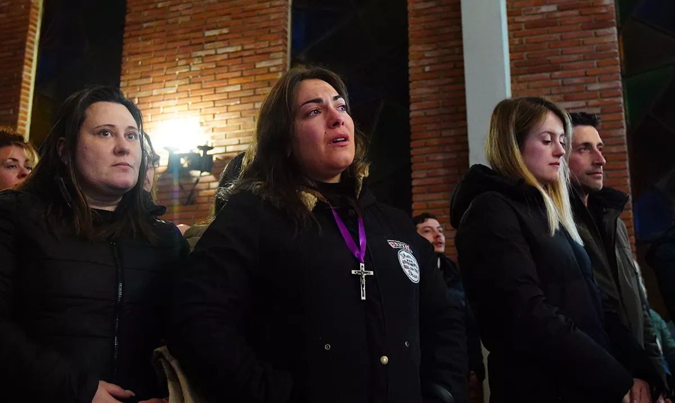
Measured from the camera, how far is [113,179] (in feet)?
6.01

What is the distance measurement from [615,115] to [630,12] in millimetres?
1465

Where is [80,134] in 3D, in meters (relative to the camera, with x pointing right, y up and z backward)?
(-0.79, 0.21, -1.86)

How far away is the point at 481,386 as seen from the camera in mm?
4984

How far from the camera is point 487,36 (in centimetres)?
561

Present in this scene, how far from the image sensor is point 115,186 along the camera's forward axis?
6.03 feet

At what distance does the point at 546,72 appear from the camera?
5562mm

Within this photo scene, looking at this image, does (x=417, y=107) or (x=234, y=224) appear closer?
(x=234, y=224)

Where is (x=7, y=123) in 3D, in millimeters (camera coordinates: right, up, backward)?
(-3926, 929, -7141)

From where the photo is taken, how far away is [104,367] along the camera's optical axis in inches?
64.2

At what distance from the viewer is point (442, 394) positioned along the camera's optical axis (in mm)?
1717

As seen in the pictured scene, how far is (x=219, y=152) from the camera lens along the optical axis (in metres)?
6.34

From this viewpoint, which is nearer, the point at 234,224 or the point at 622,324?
the point at 234,224

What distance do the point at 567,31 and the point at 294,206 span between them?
4.82 meters

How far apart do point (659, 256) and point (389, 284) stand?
184 centimetres

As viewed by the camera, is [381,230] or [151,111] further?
[151,111]

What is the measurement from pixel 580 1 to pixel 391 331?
5.11 m

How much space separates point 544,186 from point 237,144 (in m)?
4.44

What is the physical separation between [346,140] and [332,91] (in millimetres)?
209

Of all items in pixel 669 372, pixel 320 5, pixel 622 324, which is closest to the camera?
pixel 622 324

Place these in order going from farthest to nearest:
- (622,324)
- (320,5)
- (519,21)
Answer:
(320,5), (519,21), (622,324)

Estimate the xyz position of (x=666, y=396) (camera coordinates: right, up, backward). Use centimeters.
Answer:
(110, -65, -200)

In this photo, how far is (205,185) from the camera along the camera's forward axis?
634cm
